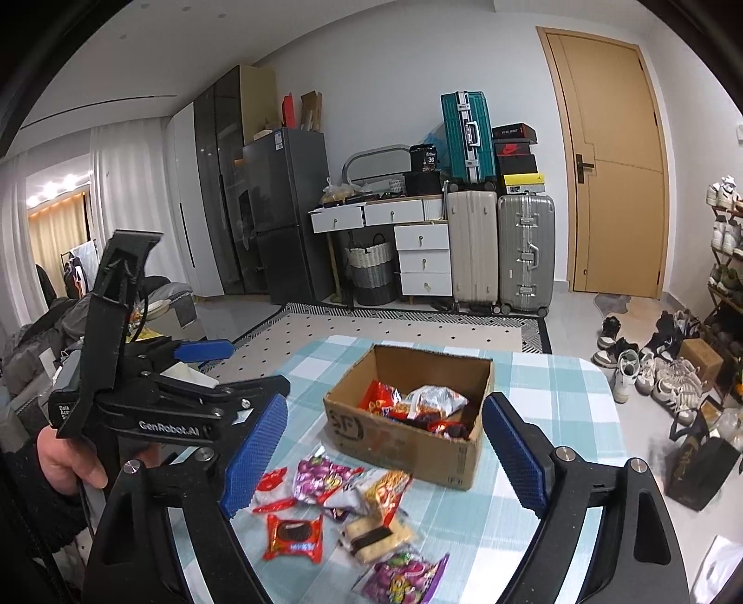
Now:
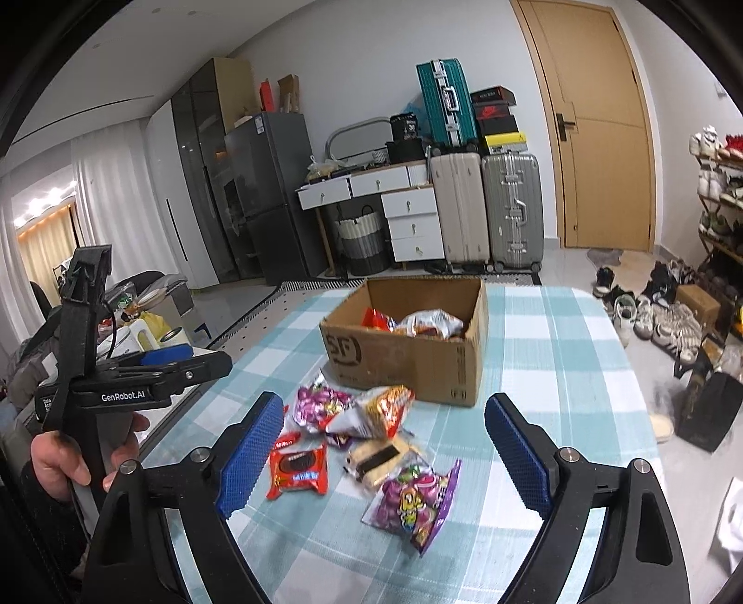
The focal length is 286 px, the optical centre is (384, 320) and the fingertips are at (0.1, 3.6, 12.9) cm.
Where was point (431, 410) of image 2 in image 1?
[426, 490]
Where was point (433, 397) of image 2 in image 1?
[431, 478]
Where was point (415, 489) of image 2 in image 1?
[405, 577]
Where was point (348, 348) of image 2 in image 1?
[351, 426]
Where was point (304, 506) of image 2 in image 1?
[299, 570]
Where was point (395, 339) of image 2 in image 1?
[398, 429]
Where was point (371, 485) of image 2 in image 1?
[364, 560]
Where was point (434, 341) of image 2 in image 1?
[437, 438]
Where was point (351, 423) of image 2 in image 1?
[348, 502]
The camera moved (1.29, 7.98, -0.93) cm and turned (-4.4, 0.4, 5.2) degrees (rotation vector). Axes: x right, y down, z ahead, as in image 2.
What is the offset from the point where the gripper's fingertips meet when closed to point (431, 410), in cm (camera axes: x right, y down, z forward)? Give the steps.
Match in image 1: (426, 490)
Lens distortion: too large to triangulate
Estimated depth ≈ 36.4 cm
Right of the camera ≈ 6.2 cm
Down from the camera ≈ 11.9 cm
From the fingertips = (right, down, depth) − fingertips = (6.2, 11.9, 36.4) − (0.1, 3.6, 12.9) = (6.1, 8.3, 23.5) cm
Is that point where the fingertips would close? no
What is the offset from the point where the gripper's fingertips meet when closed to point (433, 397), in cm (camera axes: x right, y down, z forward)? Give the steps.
Match in image 1: (431, 478)
Lens distortion: too large to triangulate
Estimated depth ≈ 36.4 cm
Right of the camera ≈ 6.5 cm
Down from the camera ≈ 10.0 cm
From the fingertips = (right, down, depth) − fingertips = (6.5, 10.0, 36.4) − (0.1, 3.6, 12.9) = (6.4, 6.4, 23.5) cm
Is that point where the fingertips would close? no
